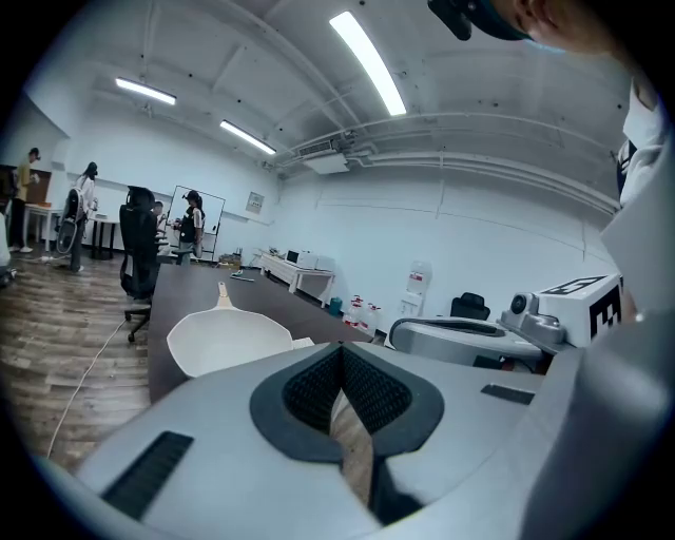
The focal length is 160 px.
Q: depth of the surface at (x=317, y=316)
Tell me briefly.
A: Estimated at 0.84 meters.
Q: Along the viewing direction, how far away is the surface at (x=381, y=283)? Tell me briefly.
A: Looks like 2.76 meters.
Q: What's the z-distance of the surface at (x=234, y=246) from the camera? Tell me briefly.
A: About 4.29 meters.
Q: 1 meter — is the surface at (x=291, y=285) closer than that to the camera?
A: no
